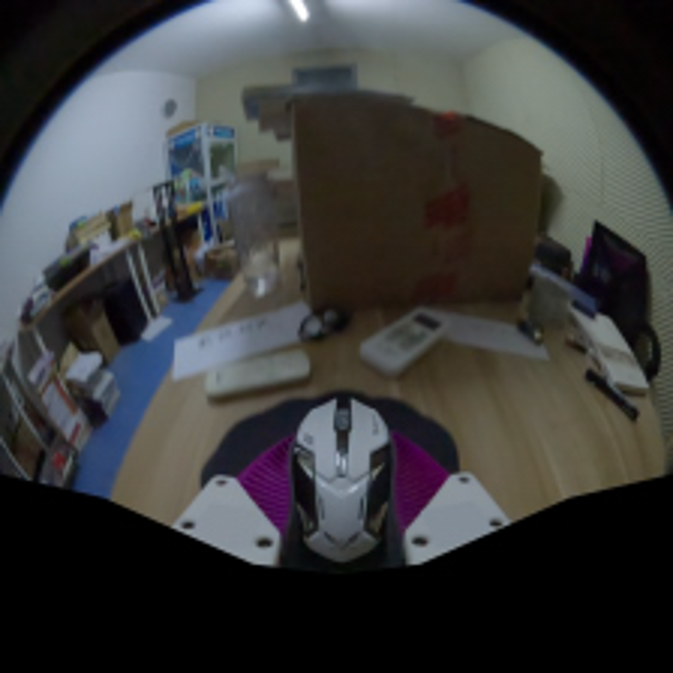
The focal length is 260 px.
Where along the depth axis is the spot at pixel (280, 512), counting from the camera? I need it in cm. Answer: 9.2 cm
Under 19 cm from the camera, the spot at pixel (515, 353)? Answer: No
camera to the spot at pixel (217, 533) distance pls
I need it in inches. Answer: 2.8 in
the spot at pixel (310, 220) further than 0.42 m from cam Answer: No
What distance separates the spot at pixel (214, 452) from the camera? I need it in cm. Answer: 20.2 cm
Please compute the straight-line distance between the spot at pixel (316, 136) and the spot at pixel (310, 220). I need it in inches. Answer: 4.4 in
